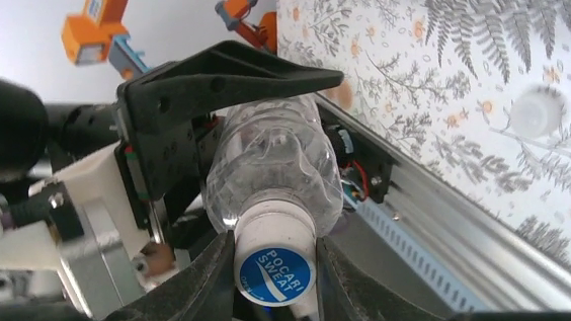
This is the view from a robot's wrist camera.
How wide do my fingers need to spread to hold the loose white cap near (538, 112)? A gripper closing on the loose white cap near (538, 112) needs an opening of about 1.7 in.
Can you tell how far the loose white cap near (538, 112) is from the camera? In this image, the depth of the loose white cap near (538, 112) is roughly 11.6 in.
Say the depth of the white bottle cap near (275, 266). The estimated depth of the white bottle cap near (275, 266) from the camera is 5.3 in.
